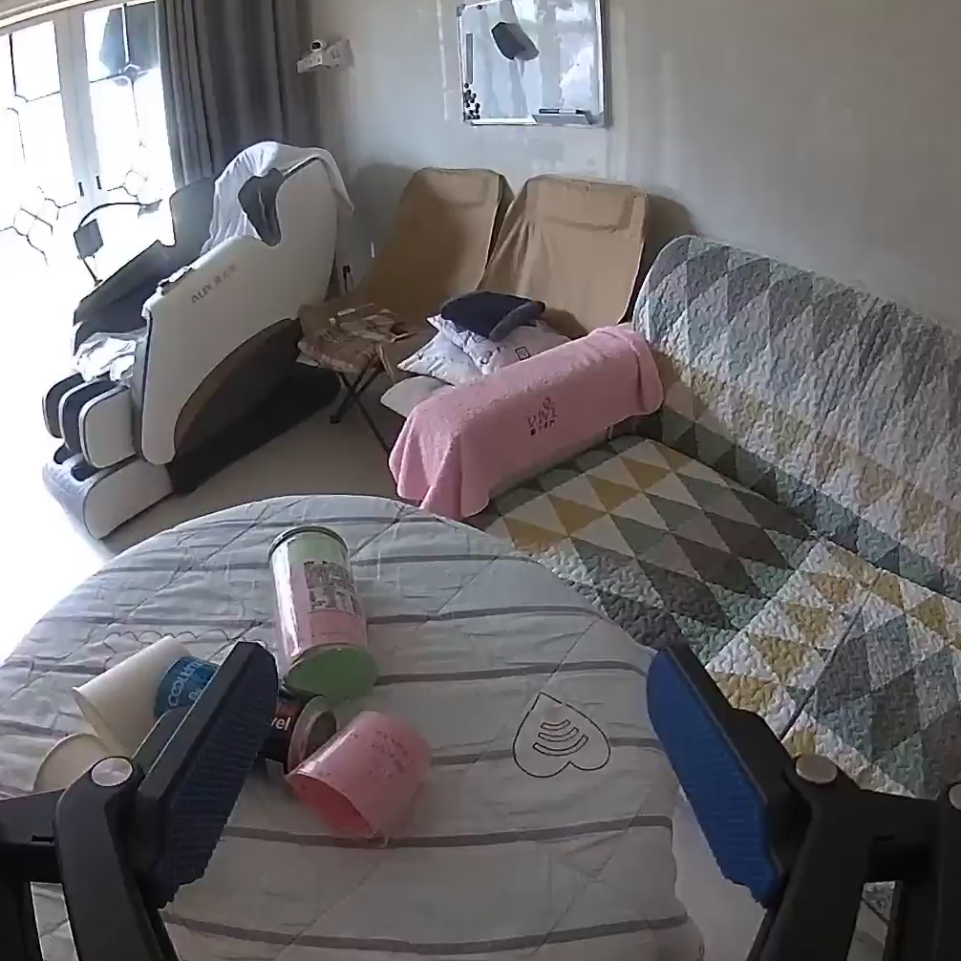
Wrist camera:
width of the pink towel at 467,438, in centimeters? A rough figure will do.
20cm
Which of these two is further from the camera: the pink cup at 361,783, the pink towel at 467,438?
The pink towel
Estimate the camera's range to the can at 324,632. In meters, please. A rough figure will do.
0.38m
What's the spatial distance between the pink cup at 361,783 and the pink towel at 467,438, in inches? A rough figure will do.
30in
